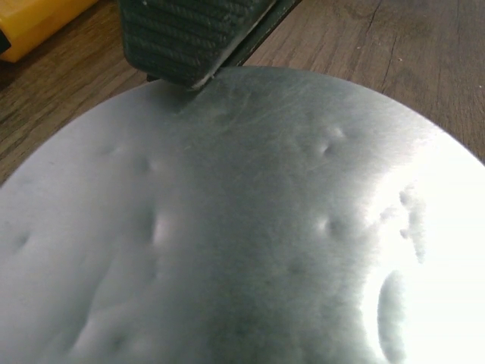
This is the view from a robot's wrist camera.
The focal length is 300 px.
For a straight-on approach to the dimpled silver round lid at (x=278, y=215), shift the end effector 4 mm right and 49 mm up.
